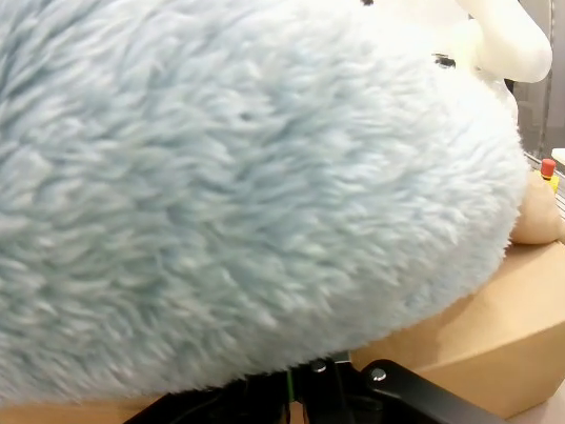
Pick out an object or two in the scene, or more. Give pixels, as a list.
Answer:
- fluffy blue sleeve (205,168)

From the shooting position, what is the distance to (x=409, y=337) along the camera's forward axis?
16.1cm

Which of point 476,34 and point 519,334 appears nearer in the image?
point 519,334

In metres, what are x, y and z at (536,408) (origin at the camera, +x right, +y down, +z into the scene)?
(0.187, 0.142, 0.207)

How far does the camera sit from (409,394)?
0.092 metres

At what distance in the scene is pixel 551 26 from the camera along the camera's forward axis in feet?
7.874

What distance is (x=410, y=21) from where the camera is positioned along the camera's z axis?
6.505 ft

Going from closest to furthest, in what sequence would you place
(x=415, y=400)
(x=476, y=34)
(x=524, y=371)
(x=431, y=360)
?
(x=415, y=400) → (x=431, y=360) → (x=524, y=371) → (x=476, y=34)

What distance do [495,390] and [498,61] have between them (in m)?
0.595

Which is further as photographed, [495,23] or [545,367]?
[495,23]

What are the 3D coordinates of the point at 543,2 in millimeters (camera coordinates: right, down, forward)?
(2271, -1796, 2364)

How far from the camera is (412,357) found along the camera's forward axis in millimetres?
150

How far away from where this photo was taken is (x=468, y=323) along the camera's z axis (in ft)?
0.538

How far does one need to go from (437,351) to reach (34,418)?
0.607 feet

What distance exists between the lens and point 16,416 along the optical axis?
0.127 metres

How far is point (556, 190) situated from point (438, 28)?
1599mm

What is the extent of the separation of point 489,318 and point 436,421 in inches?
4.14

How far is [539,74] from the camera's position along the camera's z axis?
52.6 cm
